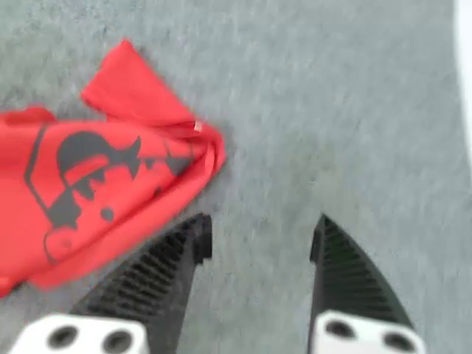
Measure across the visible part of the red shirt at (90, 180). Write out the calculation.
Physical size ≈ 12.6 cm
Opposite edges: (52, 114), (128, 247)
Size in the image = √((128 − 52)² + (247 − 114)²) = 153 px
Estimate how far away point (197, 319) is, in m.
0.294
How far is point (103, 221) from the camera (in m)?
0.248
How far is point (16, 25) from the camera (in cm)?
28.4
